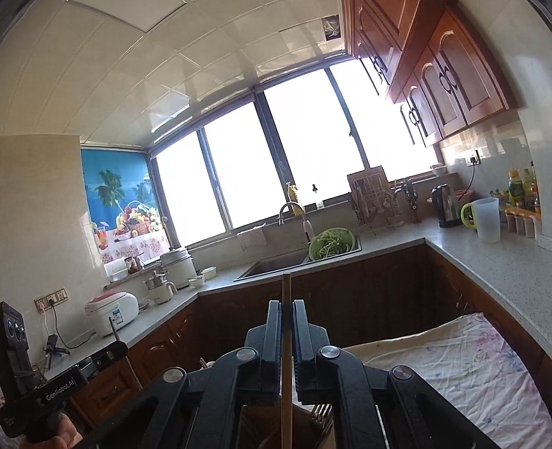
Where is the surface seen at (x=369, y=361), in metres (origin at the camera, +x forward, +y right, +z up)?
(0.433, 0.210, -0.303)

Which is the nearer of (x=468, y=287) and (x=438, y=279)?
(x=468, y=287)

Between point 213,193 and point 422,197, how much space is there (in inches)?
70.02

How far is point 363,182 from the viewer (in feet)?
4.795

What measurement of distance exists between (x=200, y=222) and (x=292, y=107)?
1.399 m

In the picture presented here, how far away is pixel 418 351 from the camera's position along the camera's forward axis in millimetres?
396

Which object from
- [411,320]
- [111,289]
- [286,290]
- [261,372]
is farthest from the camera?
[111,289]

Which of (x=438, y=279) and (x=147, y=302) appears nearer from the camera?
(x=438, y=279)

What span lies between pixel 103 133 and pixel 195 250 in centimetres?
142.1

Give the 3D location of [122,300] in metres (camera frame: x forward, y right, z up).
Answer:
(1.122, -0.911, -0.424)

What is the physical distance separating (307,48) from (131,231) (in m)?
2.146

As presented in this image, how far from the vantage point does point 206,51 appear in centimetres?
119.1

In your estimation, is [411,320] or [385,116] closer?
[411,320]

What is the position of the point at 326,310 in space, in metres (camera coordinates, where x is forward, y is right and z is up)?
(1.244, 0.284, -0.482)

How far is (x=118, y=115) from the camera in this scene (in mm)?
1444

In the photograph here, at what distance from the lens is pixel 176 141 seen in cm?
221.0

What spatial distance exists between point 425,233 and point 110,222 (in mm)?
2279

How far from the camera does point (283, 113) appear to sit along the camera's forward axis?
1916 millimetres

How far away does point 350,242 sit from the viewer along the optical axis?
4.522 feet

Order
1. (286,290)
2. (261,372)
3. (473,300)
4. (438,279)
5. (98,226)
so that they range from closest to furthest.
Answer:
(261,372)
(286,290)
(473,300)
(438,279)
(98,226)

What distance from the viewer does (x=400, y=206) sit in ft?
4.604

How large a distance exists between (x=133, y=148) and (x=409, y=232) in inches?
102.64

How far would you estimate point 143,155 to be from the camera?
2.227 metres
